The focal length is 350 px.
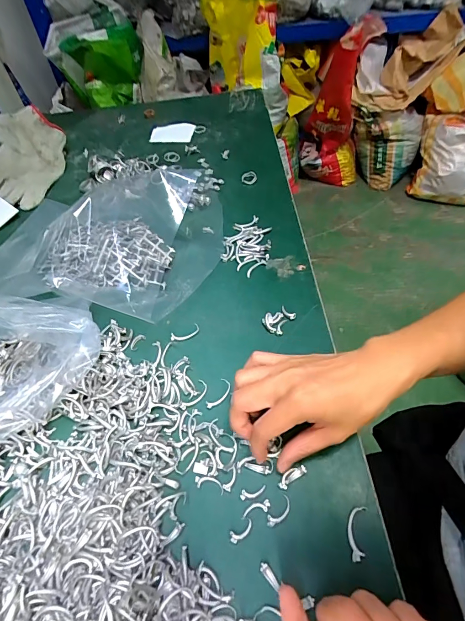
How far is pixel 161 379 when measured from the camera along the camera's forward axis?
0.341 metres

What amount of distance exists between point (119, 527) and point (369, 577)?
181mm

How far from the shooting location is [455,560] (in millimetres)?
318

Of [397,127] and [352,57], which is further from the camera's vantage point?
[397,127]

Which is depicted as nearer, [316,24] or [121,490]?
[121,490]

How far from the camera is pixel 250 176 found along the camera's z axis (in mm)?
521

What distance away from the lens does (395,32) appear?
4.982ft

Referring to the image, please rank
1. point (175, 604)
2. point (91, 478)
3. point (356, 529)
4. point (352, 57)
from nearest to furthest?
point (175, 604) < point (356, 529) < point (91, 478) < point (352, 57)

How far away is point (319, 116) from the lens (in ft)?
4.837

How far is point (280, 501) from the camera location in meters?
0.275

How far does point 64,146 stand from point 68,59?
0.939 m

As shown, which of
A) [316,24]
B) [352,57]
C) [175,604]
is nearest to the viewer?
[175,604]

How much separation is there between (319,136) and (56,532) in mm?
1715

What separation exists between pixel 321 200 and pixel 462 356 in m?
1.531

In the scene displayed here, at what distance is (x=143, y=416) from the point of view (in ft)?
1.038

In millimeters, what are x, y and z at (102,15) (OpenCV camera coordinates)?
(-485, -1095, 1316)

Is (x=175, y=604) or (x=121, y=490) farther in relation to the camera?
(x=121, y=490)

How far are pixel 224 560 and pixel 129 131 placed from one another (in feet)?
2.151

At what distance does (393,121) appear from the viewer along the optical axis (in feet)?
5.109

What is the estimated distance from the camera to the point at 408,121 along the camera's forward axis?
5.153 feet

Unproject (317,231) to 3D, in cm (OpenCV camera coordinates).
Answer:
(36.5, -34.2, 152.5)

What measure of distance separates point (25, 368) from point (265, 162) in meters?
0.428

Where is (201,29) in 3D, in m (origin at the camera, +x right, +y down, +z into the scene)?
(-0.120, -1.076, 1.354)
